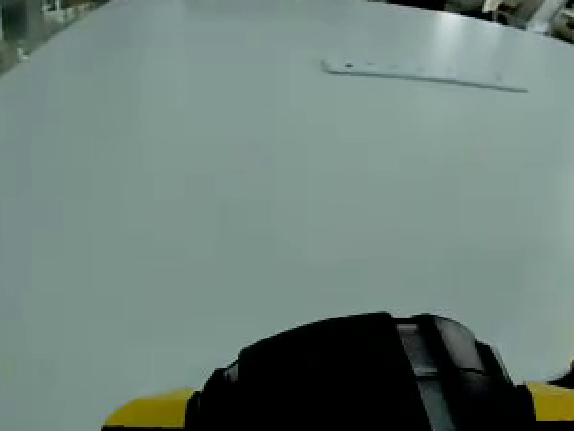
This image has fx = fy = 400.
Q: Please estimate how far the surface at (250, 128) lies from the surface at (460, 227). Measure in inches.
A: 6.9 inches
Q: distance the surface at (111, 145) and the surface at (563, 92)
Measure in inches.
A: 21.7 inches
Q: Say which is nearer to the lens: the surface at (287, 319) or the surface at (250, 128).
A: the surface at (287, 319)
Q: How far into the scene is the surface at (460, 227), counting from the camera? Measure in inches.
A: 8.9 inches
